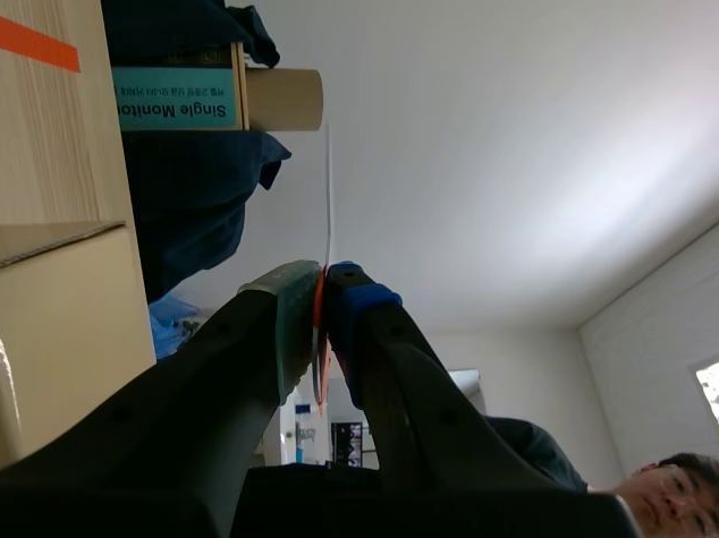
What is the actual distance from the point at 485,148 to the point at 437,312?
1.247 m

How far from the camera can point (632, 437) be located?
2.297 metres

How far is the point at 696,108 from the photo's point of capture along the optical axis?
1124 millimetres

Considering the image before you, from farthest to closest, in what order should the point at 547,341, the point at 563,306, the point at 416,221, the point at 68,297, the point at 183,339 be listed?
the point at 547,341 → the point at 563,306 → the point at 183,339 → the point at 416,221 → the point at 68,297

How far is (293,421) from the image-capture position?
96.07 inches

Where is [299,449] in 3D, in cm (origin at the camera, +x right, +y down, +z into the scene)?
(-33.6, 101.7, 249.9)

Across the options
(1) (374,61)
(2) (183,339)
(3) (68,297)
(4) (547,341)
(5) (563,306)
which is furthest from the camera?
(4) (547,341)

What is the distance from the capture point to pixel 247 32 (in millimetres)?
542

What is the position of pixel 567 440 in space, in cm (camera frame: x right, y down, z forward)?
(121.6, 100.2, 255.7)

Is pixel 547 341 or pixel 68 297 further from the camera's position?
pixel 547 341

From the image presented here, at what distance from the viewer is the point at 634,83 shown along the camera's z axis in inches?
41.34

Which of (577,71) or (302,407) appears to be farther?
(302,407)

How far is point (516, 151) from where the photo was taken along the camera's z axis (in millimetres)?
1254

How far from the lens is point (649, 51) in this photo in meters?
0.975

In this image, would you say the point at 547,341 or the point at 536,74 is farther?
the point at 547,341

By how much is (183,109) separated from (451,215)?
1.174m

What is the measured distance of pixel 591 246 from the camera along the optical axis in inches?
69.10

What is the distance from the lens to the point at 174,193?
50.8 cm

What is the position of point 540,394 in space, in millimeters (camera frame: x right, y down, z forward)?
(1085, 756, 2636)

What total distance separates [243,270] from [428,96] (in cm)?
110.3

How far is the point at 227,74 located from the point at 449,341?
2.436 meters

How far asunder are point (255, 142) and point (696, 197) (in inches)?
62.16

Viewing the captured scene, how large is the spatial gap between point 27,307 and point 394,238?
1.564 m
